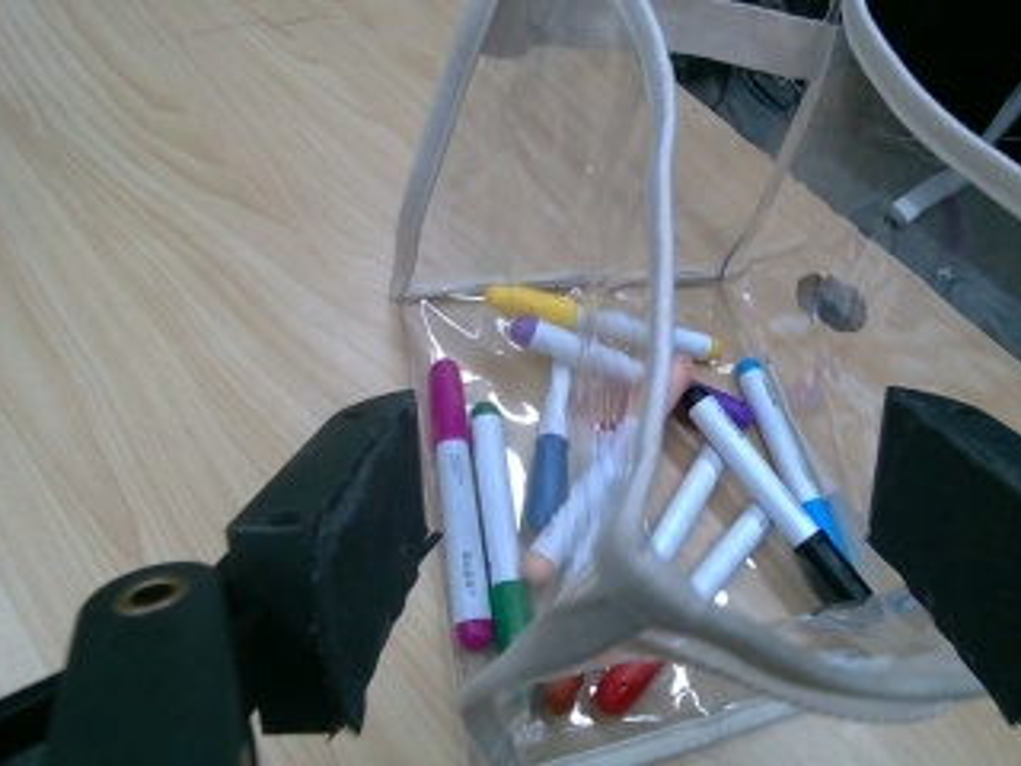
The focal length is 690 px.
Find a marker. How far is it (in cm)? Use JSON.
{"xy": [464, 566], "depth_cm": 28.2}
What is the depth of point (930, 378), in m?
0.437
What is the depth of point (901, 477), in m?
0.092
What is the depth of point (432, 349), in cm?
35.3
